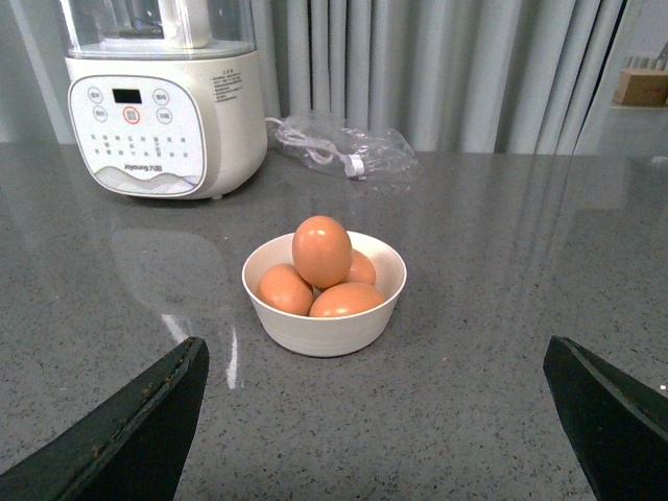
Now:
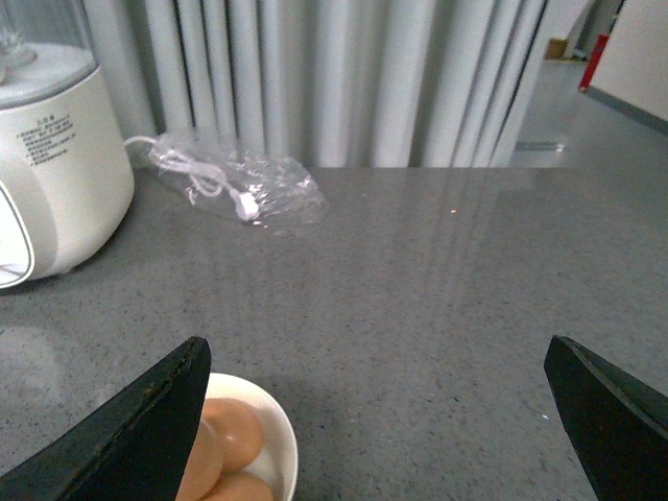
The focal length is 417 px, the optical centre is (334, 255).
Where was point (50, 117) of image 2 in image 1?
[230, 70]
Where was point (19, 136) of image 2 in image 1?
[211, 79]
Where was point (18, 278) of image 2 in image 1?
[192, 188]
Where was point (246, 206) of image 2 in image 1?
[355, 162]
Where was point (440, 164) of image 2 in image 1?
[525, 151]
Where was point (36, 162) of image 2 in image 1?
[218, 100]
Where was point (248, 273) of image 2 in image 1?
[356, 207]
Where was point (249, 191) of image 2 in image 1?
[357, 152]
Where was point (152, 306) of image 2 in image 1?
[282, 219]
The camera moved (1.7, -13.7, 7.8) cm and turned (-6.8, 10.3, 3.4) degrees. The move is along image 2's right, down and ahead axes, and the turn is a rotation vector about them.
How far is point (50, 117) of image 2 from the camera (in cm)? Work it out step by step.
Match in image 1: (230, 70)
Lens distortion: small
With the camera's turn undone = (230, 70) rotated by (6.8, -10.3, -3.4) degrees = (121, 1)
Parallax in y = 1 - 117 = -116 px
Pixels from centre = 1 - 255 = -254 px
Depth = (focal length * move down - pixels from centre * move ahead) / parallax = (417 * (-13.7) - (-254) * 7.8) / (-116) = (-5712.9 - (-1981.2)) / (-116) = -3731.7 / (-116) = 32.2 cm
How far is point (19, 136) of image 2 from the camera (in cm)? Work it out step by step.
Match in image 1: (211, 79)
Lens distortion: small
With the camera's turn undone = (211, 79) rotated by (6.8, -10.3, -3.4) degrees = (99, 11)
Parallax in y = 11 - 136 = -125 px
Pixels from centre = 11 - 255 = -244 px
Depth = (focal length * move down - pixels from centre * move ahead) / parallax = (417 * (-13.7) - (-244) * 7.8) / (-125) = (-5712.9 - (-1903.2)) / (-125) = -3809.7 / (-125) = 30.5 cm
